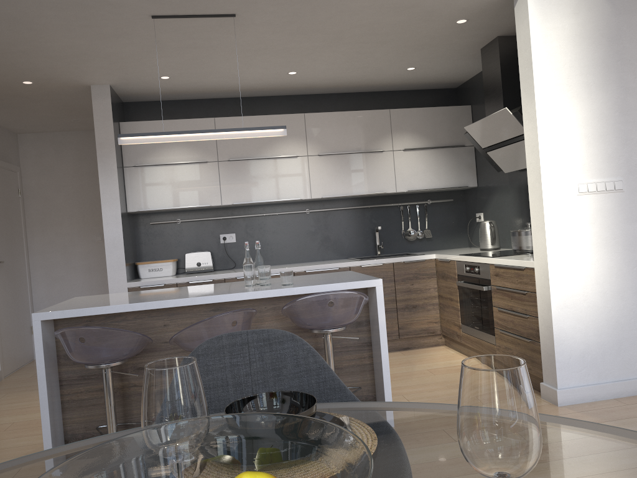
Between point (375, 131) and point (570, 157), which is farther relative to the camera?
point (375, 131)

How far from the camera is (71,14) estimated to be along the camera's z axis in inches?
125

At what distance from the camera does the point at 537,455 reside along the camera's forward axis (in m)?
0.54

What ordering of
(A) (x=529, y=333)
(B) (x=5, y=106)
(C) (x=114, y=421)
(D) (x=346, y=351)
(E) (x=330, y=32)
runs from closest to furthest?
(C) (x=114, y=421)
(D) (x=346, y=351)
(A) (x=529, y=333)
(E) (x=330, y=32)
(B) (x=5, y=106)

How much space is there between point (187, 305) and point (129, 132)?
93.7 inches

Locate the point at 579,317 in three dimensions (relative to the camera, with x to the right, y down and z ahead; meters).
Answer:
(1.55, 0.47, 3.28)

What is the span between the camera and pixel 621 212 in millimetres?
3324

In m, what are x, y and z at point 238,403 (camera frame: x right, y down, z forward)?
(-0.15, 0.30, 1.00)

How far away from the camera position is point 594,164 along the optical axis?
3295mm

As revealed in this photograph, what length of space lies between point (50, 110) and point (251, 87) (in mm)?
1949

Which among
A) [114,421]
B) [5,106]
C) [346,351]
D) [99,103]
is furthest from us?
[5,106]

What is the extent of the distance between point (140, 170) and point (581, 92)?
353cm

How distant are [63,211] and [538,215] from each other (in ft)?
16.7

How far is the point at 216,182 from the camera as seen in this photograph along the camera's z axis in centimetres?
499

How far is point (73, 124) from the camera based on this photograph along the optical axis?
5.88 metres

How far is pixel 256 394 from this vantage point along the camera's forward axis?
1029mm

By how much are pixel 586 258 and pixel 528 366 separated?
2.62ft

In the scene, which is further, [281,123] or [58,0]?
[281,123]

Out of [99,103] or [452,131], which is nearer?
[99,103]

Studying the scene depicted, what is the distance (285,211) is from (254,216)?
306 millimetres

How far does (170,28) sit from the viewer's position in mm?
3487

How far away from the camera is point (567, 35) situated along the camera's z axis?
327cm

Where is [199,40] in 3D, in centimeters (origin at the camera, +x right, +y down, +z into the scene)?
(-80, -134, 374)
